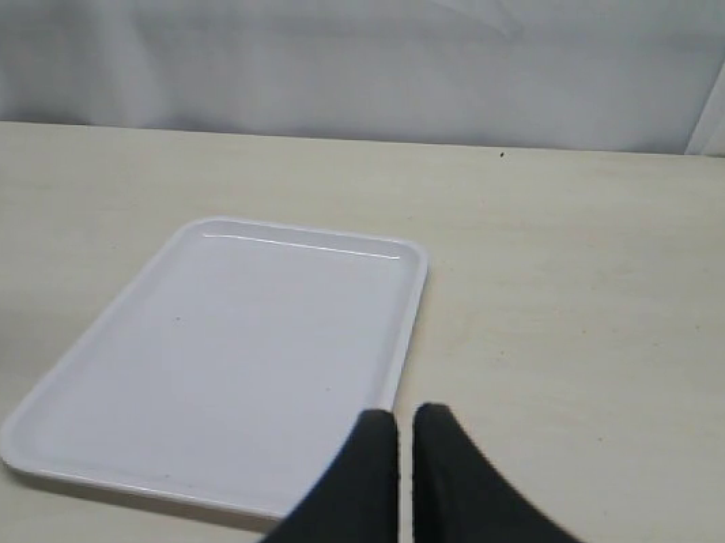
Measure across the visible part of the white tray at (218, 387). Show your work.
Actual span ≈ 19.6 cm
Opposite edges: (83, 334), (394, 389)
Span in pixels = √((394 − 83)² + (389 − 334)²) = 316 px
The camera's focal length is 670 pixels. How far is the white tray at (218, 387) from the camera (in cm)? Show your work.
Distance from the camera = focal length × actual span / span in pixels = 670 × 19.6 / 316 = 41.6 cm
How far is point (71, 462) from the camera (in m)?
0.346
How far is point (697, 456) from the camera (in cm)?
35.8
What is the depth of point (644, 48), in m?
0.618
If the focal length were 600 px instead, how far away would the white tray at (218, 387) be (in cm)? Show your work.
Distance from the camera = focal length × actual span / span in pixels = 600 × 19.6 / 316 = 37.2 cm
